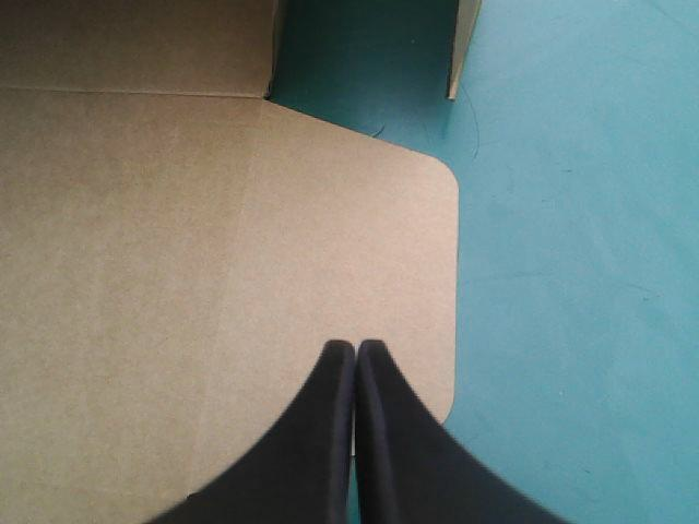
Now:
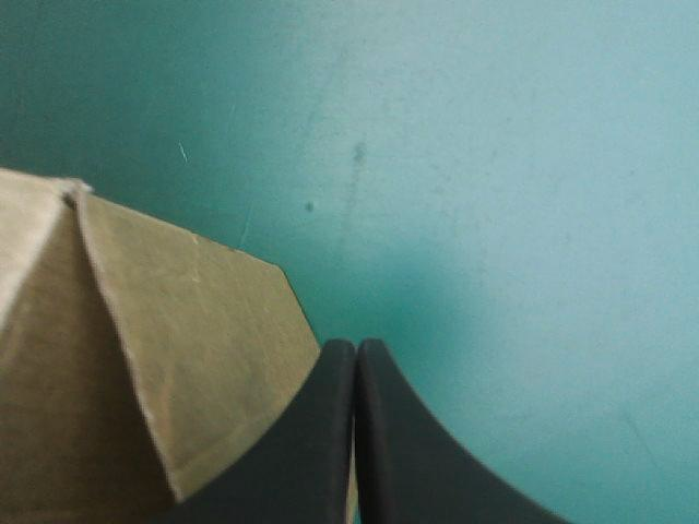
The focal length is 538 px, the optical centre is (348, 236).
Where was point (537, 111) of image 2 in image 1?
out of view
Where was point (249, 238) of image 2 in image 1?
out of view
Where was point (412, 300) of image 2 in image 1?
out of view
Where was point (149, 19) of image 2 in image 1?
out of view
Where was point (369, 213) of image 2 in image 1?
out of view
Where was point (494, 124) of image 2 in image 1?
out of view
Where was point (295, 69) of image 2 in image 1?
out of view
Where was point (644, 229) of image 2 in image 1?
out of view
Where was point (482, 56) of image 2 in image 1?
out of view
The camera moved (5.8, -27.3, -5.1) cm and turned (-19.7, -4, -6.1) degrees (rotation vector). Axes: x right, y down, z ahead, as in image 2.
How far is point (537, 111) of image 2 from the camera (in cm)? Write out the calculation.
Match in image 1: out of view, so can't triangulate
Estimated depth ≈ 26.8 cm
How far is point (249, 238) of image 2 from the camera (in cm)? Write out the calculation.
Match in image 1: out of view, so can't triangulate
Estimated depth ≈ 28.6 cm
